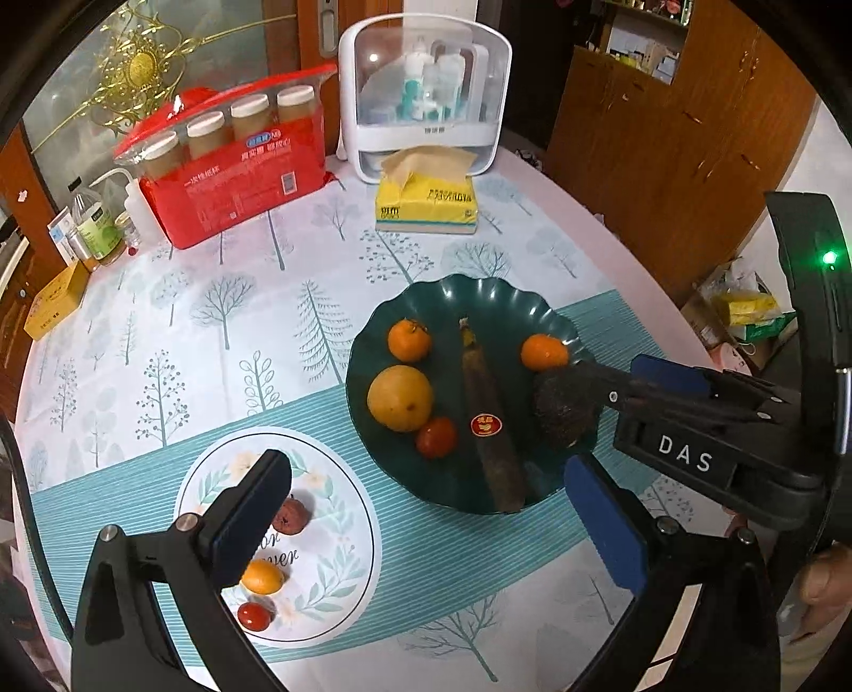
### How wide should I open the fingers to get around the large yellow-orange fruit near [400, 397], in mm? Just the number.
51

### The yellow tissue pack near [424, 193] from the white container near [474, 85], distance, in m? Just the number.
0.234

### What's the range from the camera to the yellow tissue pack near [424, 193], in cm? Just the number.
38.1

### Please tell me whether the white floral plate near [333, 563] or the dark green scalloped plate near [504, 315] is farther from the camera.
dark green scalloped plate

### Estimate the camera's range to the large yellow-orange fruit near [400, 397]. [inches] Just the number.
9.6

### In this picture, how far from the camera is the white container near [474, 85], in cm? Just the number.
37.6

